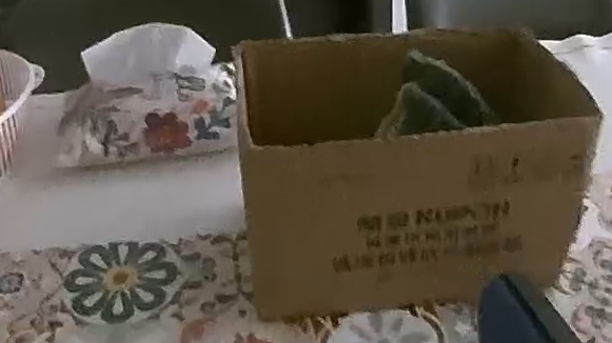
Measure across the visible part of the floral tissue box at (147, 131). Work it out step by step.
Actual span: about 7.5 cm
Opposite edges: (141, 85), (151, 159)
Apparent span = sqrt((151 - 141)^2 + (159 - 85)^2) = 75 px
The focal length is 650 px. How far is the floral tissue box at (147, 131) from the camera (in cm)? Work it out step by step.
Depth = focal length * actual span / apparent span = 650 * 7.5 / 75 = 65.0 cm
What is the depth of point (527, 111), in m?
0.483
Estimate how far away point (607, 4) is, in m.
0.862
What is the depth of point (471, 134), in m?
0.363
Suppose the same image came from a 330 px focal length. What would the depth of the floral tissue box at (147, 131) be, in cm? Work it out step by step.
Depth = focal length * actual span / apparent span = 330 * 7.5 / 75 = 33.0 cm
